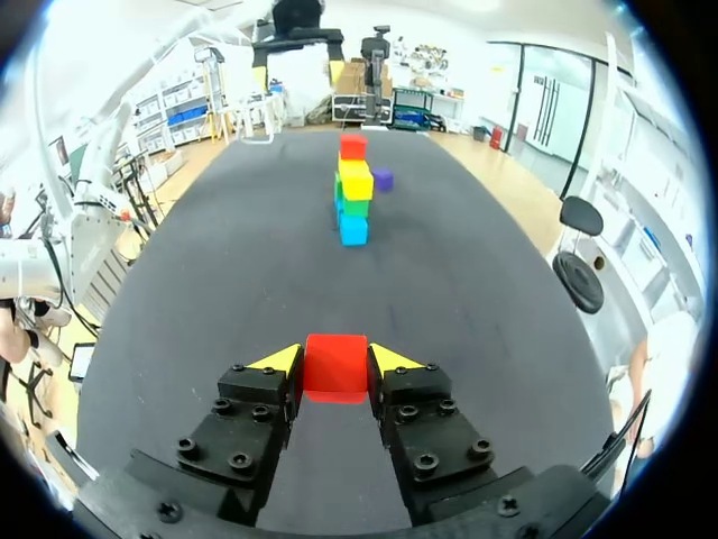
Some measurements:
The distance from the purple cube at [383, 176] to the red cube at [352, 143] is 13.2 cm.
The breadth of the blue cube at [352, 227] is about 3.5 cm.
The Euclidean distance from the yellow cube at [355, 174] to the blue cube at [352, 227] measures 6.5 cm.
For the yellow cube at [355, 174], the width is 3.6 cm.
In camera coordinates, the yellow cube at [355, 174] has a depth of 25.9 cm.
